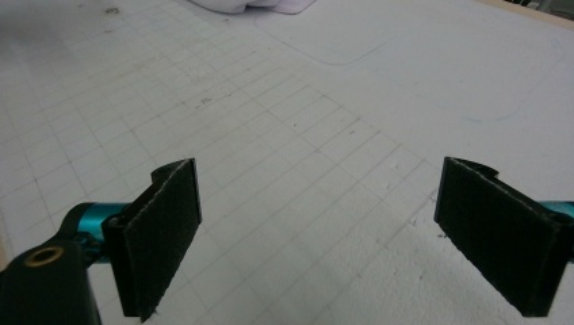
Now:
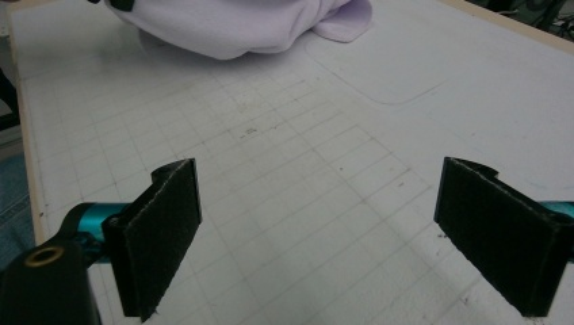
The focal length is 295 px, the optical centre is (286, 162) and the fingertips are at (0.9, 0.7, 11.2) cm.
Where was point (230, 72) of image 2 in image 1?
[182, 50]
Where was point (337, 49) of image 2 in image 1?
[286, 21]
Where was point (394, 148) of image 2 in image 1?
[344, 101]
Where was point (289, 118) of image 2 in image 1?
[242, 86]
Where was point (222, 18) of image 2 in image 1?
out of view
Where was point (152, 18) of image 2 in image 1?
out of view
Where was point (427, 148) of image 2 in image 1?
[374, 98]
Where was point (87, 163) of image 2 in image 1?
[38, 146]
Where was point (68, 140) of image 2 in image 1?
[16, 128]
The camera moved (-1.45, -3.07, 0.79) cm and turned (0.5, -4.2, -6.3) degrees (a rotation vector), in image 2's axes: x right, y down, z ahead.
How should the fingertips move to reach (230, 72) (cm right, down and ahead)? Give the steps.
In image 1: (182, 50)
Lens distortion: small
With the camera's turn undone = (182, 50) rotated by (-0.5, 4.2, 6.3) degrees = (218, 46)
Parallax in y = 46 − 72 = -26 px
Pixels from centre = 46 − 162 = -116 px
Depth = (focal length × move down − pixels from centre × move ahead) / parallax = (295 × (-3.07) − (-116) × 0.79) / (-26) = (-905.65 − (-91.64)) / (-26) = -814.01 / (-26) = 31.3 cm
Right of the camera = (x − centre x) × depth / focal length = (230 − 286) × 31.3 / 295 = -5.9 cm
Down from the camera = (y − centre y) × depth / focal length = (72 − 162) × 31.3 / 295 = -9.5 cm
From the fingertips = (right, down, depth) − fingertips = (-5.9, -9.5, 31.3) − (0.9, 0.7, 11.2) = (-6.8, -10.2, 20.1) cm
Between the fingers? no
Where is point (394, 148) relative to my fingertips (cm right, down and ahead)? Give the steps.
In image 1: (344, 101)
Lens distortion: small
With the camera's turn undone = (344, 101) rotated by (-0.5, 4.2, 6.3) degrees = (373, 111)
Parallax in y = 111 − 148 = -37 px
Pixels from centre = 111 − 162 = -51 px
Depth = (focal length × move down − pixels from centre × move ahead) / parallax = (295 × (-3.07) − (-51) × 0.79) / (-37) = (-905.65 − (-40.29)) / (-37) = -865.36 / (-37) = 23.4 cm
Right of the camera = (x − centre x) × depth / focal length = (394 − 286) × 23.4 / 295 = 8.6 cm
Down from the camera = (y − centre y) × depth / focal length = (148 − 162) × 23.4 / 295 = -1.1 cm
From the fingertips = (right, down, depth) − fingertips = (8.6, -1.1, 23.4) − (0.9, 0.7, 11.2) = (7.7, -1.8, 12.2) cm
Between the fingers? no
